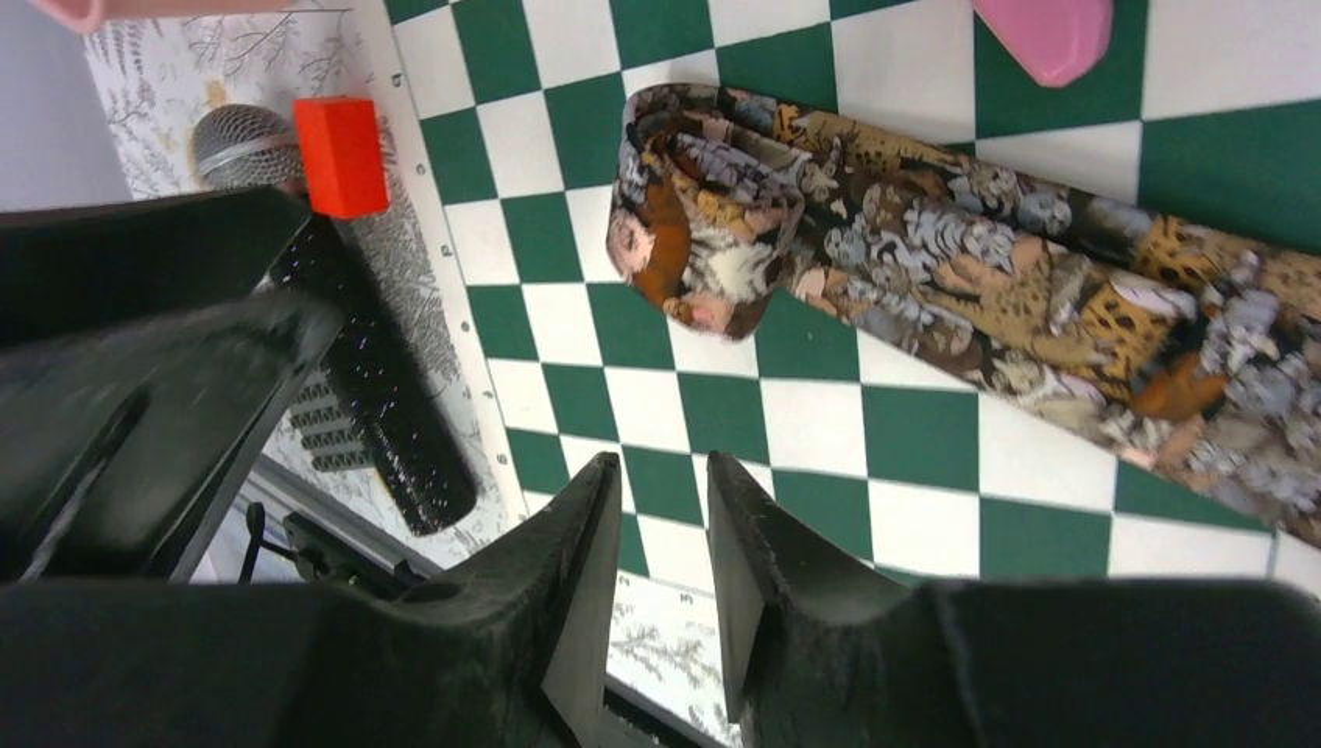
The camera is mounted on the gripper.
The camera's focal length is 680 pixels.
Q: Which one's further back, the brown-and-tan patterned fabric necktie near (1113, 312) or the wooden block near (337, 117)?
a: the brown-and-tan patterned fabric necktie
b: the wooden block
A: b
Q: Find the true width of the wooden block near (337, 117).
a: 3.3 centimeters
b: 2.0 centimeters
A: a
Q: The wooden block near (337, 117): how long?
a: 5.2 centimeters
b: 2.9 centimeters
A: a
